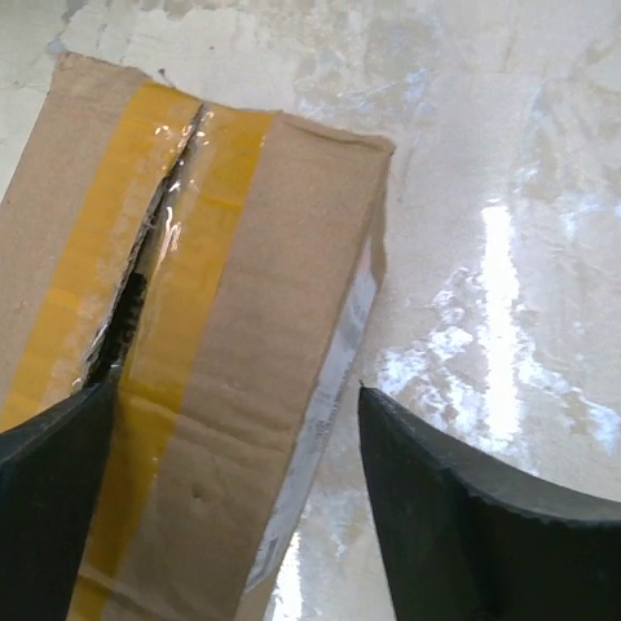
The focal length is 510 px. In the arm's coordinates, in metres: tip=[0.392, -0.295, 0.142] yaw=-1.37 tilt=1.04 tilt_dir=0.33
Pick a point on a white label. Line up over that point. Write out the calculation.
White label: at (283, 505)
Where the gripper would land: (234, 397)
Error right in the picture ≈ 0.014 m
Error up in the picture ≈ -0.030 m
Picture right, in the arm's axes = (cos(yaw), sin(yaw)) = (cos(-1.37), sin(-1.37)) = (0.199, -0.980)
Picture up, in the arm's axes = (-sin(yaw), cos(yaw)) = (0.980, 0.199)
Move = error right * picture right + error up * picture up = 0.014 * (0.199, -0.980) + (-0.030) * (0.980, 0.199) = (-0.027, -0.020) m
Goal = tip + move = (0.392, -0.295) + (-0.027, -0.020) = (0.365, -0.315) m
Length of the move = sqrt((-0.027)^2 + (-0.020)^2) = 0.034 m
Lined up before the move (within 0.02 m)? 0.034 >= 0.02, so no
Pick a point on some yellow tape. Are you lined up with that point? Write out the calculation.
Yellow tape: at (199, 225)
Where the gripper would land: (234, 397)
Error right in the picture ≈ -0.007 m
Error up in the picture ≈ 0.048 m
Picture right, in the arm's axes = (cos(yaw), sin(yaw)) = (cos(-1.37), sin(-1.37)) = (0.199, -0.980)
Picture up, in the arm's axes = (-sin(yaw), cos(yaw)) = (0.980, 0.199)
Move = error right * picture right + error up * picture up = -0.007 * (0.199, -0.980) + 0.048 * (0.980, 0.199) = (0.046, 0.016) m
Goal = tip + move = (0.392, -0.295) + (0.046, 0.016) = (0.438, -0.279) m
Length of the move = sqrt(0.046^2 + 0.016^2) = 0.049 m
Lined up (within 0.02 m)? 0.049 >= 0.02, so no
